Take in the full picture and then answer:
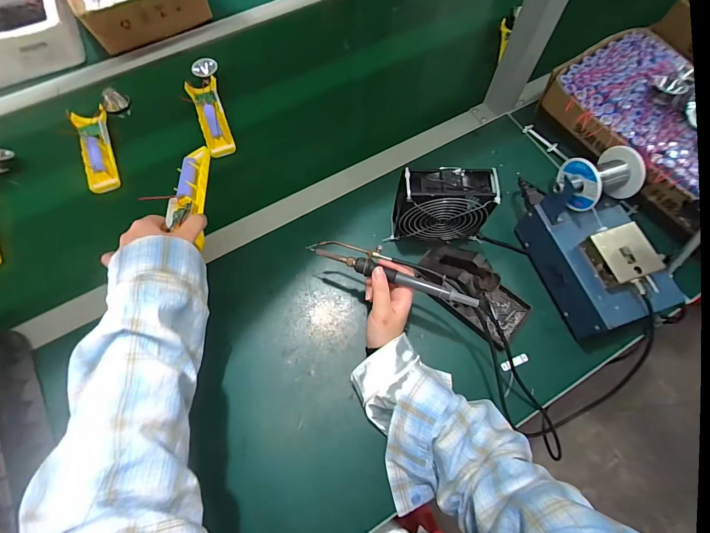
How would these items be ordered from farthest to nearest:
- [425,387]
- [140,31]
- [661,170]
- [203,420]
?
[140,31] → [661,170] → [203,420] → [425,387]

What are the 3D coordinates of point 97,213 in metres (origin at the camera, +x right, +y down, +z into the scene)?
(-0.425, -0.088, 0.600)

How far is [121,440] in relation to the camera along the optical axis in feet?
0.886

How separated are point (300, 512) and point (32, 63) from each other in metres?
0.864

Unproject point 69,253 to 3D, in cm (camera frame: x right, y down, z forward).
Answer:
(-45.5, -2.0, 58.1)

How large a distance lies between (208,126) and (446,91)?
0.422 m

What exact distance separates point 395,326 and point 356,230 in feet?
0.609

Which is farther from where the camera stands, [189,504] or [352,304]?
[352,304]

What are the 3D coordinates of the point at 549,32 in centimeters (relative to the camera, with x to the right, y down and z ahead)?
(27.8, -33.3, 51.8)

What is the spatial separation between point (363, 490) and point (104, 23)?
0.862m

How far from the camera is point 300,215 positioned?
554mm

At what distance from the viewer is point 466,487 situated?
0.384 meters

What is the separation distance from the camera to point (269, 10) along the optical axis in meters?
0.751

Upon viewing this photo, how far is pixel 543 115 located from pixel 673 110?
17.6 cm

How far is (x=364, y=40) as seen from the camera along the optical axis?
72.1 centimetres

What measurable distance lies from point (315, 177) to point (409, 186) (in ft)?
0.745

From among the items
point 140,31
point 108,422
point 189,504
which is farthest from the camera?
point 140,31

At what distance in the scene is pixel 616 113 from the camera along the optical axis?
21.74 inches

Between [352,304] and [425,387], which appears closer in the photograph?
[425,387]

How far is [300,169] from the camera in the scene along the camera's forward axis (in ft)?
2.042

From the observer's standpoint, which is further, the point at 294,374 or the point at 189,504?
the point at 294,374

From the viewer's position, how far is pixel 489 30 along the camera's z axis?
0.761 metres

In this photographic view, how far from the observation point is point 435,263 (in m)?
0.498
